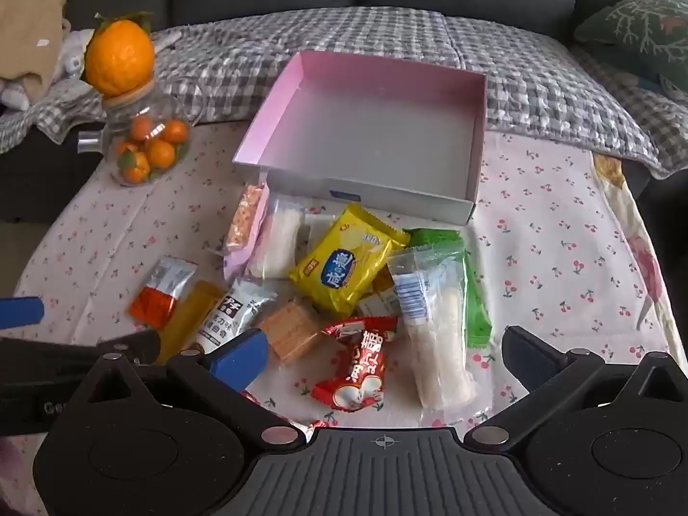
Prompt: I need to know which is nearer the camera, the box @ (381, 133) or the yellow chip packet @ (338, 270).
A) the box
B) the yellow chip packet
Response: B) the yellow chip packet

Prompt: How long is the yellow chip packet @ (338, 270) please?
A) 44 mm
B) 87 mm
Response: B) 87 mm

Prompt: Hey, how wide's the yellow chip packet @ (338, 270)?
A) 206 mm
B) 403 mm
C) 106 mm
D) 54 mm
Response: D) 54 mm

